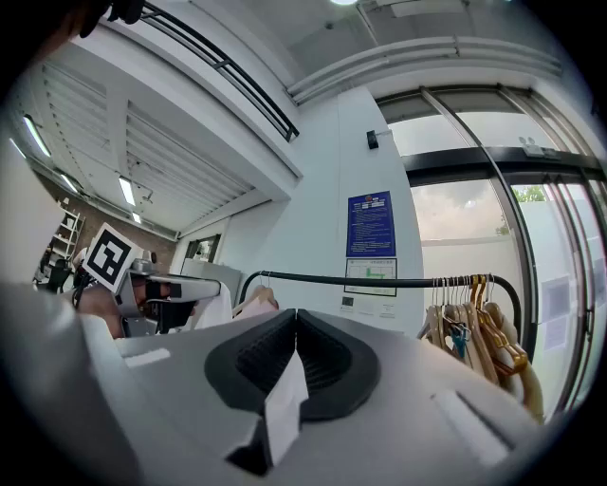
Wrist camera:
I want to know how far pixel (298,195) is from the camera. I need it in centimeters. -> roughly 140.0 cm
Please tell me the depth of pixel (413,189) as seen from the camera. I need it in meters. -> roughly 1.111 m
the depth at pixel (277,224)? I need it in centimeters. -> roughly 142.1 cm
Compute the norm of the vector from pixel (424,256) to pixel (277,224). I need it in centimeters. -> roughly 131.0 cm
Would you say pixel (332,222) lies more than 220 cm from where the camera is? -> no
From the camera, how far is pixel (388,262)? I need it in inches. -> roughly 28.9 in
